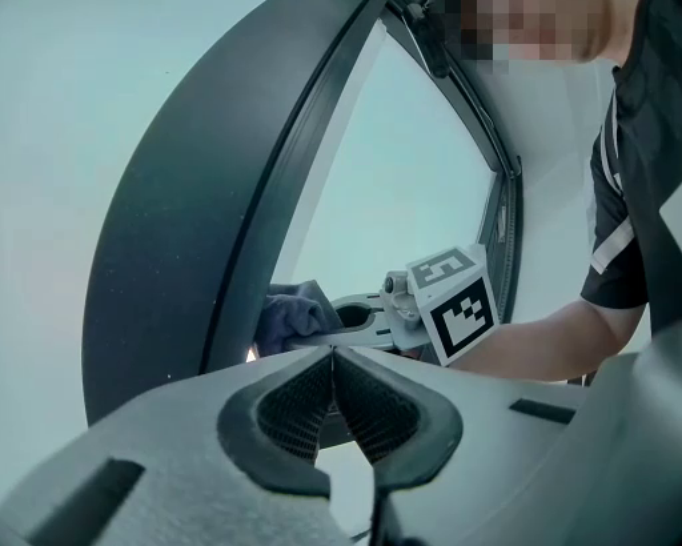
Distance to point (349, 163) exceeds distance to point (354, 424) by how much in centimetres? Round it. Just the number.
27

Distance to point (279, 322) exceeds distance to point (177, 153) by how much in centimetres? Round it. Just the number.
10

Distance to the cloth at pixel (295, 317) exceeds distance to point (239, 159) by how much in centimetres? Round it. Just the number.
8

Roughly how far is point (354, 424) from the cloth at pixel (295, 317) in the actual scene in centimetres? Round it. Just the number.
10

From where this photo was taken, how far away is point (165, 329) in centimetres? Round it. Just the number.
9

